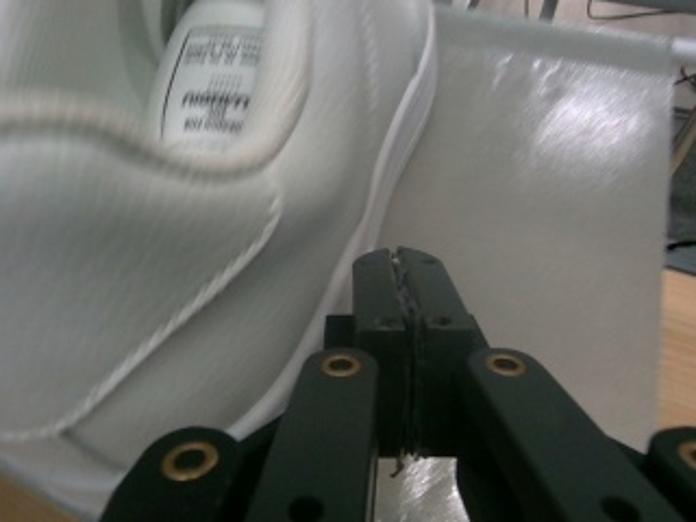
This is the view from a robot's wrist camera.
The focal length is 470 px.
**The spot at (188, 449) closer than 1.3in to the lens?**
No.

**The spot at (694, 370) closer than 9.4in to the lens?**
No.

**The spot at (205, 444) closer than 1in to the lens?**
No.

